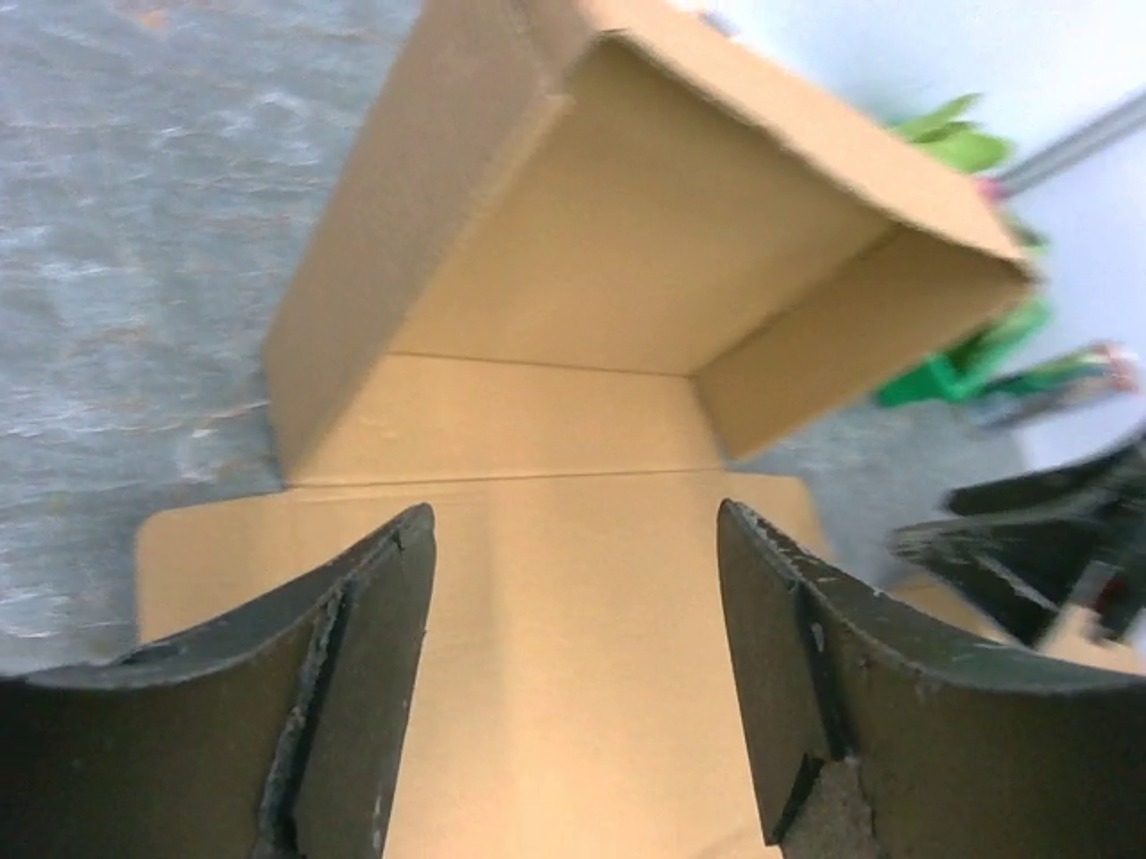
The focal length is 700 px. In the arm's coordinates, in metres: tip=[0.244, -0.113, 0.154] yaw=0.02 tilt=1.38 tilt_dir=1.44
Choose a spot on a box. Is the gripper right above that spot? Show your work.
Box: pixel (611, 251)
Going straight down, the gripper lands at: (331, 630)
Offset right in the picture: about 0.060 m
Offset up in the picture: about 0.142 m
Picture right, in the arm's axes = (cos(yaw), sin(yaw)) = (cos(0.02), sin(0.02)) = (1.000, 0.020)
Picture up, in the arm's axes = (-sin(yaw), cos(yaw)) = (-0.020, 1.000)
Move = offset right * picture right + offset up * picture up = 0.060 * (1.000, 0.020) + 0.142 * (-0.020, 1.000) = (0.057, 0.143) m
Target = tip + move = (0.244, -0.113) + (0.057, 0.143) = (0.301, 0.030) m
Length of the move = sqrt(0.057^2 + 0.143^2) = 0.154 m
Lined up (within 0.02 m)? 0.154 >= 0.02, so no
